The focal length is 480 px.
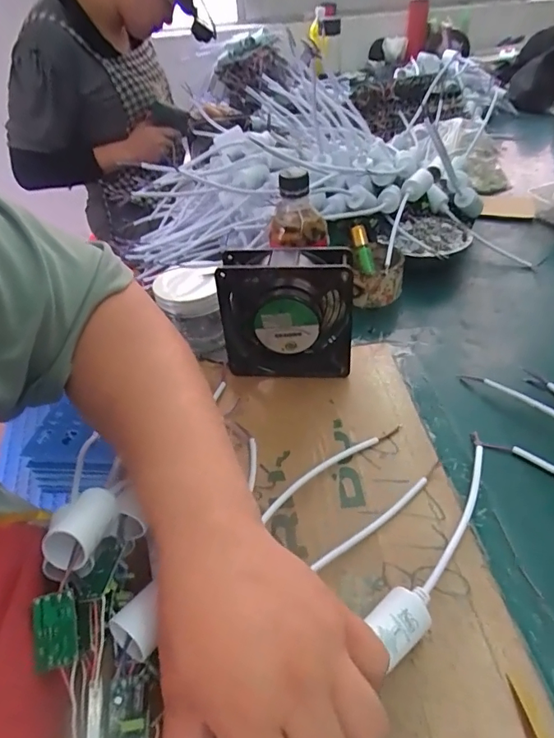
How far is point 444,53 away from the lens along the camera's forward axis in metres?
1.150

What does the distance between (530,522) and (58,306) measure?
0.356 meters

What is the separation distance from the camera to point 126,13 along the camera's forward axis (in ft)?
3.413

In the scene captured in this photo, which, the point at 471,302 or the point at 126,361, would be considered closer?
the point at 126,361

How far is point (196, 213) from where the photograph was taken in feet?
2.483

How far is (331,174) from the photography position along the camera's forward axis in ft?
1.848

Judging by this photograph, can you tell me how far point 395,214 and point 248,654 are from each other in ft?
1.775

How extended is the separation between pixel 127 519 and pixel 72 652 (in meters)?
0.080

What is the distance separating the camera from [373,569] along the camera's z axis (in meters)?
0.324

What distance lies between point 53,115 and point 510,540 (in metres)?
1.096

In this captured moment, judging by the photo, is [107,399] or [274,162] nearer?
[107,399]

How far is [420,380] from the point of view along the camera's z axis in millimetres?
481

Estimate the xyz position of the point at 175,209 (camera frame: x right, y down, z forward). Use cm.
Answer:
(-16.9, -26.5, 79.8)

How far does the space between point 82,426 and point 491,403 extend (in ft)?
1.894

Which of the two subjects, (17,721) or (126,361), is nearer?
(17,721)

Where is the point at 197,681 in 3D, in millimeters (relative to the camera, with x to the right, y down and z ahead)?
(-35, 138, 212)

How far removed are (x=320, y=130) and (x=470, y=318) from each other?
13.96 inches

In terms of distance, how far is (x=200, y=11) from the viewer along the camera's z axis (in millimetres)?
1047

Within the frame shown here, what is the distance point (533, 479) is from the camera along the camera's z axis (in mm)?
369

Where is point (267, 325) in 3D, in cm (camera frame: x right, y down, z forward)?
(-0.9, -4.0, 44.0)

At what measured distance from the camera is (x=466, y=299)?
0.583m

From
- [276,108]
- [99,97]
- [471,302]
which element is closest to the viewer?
[471,302]

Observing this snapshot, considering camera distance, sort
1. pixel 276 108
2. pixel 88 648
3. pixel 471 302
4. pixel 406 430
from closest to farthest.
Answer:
1. pixel 88 648
2. pixel 406 430
3. pixel 471 302
4. pixel 276 108
